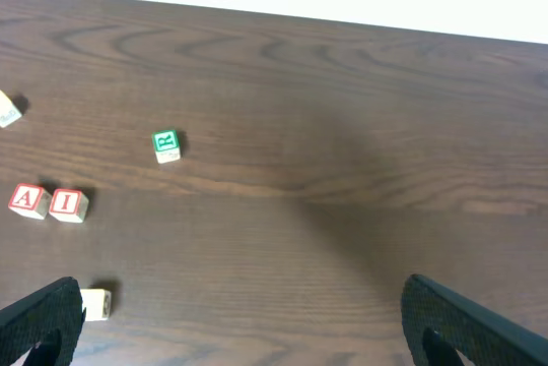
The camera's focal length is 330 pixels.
Along the camera's viewing axis, the green block is 0.42 meters out.
Aligning the TCP with the green block requires a shift to the left.
